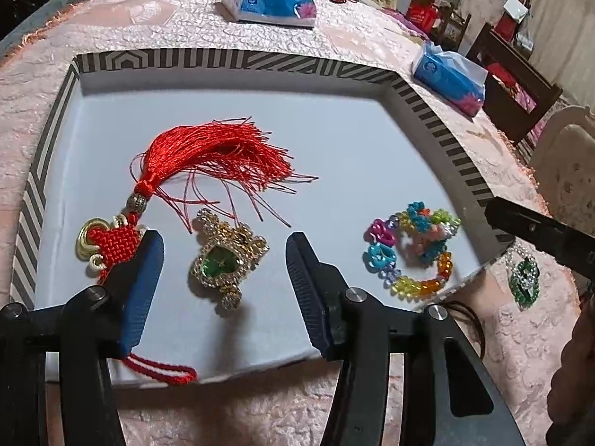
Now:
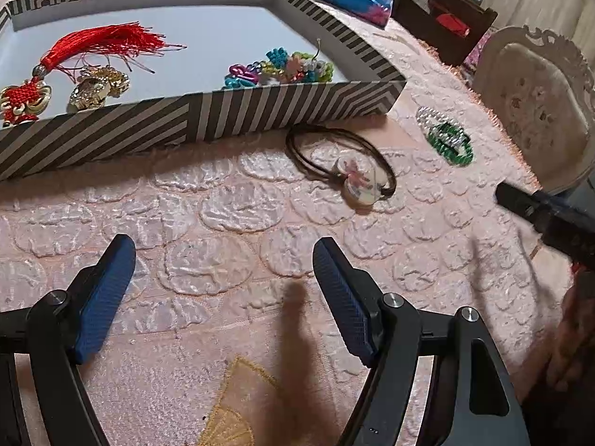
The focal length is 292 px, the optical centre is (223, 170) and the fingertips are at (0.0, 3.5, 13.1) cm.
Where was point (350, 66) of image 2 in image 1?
[461, 202]
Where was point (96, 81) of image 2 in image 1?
[230, 254]
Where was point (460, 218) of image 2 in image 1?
[518, 369]
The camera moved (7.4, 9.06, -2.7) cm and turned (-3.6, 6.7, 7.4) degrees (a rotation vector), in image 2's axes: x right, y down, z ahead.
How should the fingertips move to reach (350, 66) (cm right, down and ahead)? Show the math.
In image 1: (461, 202)
Lens distortion: too large to triangulate
Depth by eye ≈ 24.6 cm
Right of the camera ≈ 12.1 cm
Down from the camera ≈ -9.8 cm
From the fingertips = (right, down, depth) - fingertips = (12.1, -9.8, 24.6) - (0.0, 3.5, 13.1) = (12.1, -13.3, 11.5) cm
Between the fingers? no
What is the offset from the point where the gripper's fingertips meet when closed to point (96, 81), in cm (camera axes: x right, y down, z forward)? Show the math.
In image 1: (230, 254)
Lens distortion: too large to triangulate
Depth by eye ≈ 16.9 cm
Right of the camera ≈ -8.2 cm
Down from the camera ≈ -5.7 cm
From the fingertips = (right, down, depth) - fingertips = (-8.2, -5.7, 16.9) - (0.0, 3.5, 13.1) = (-8.2, -9.2, 3.8) cm
Between the fingers? no
